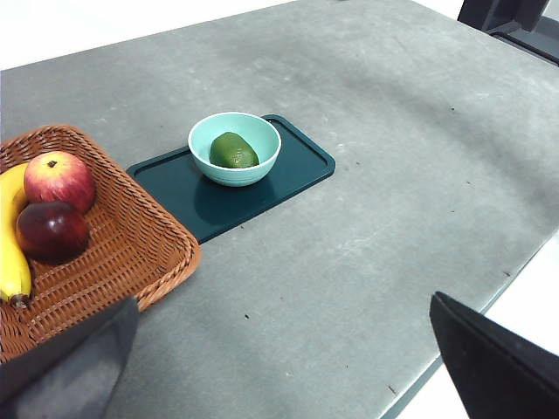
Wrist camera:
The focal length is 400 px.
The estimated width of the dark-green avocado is 0.059 m.
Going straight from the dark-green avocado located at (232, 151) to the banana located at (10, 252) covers 0.271 m.
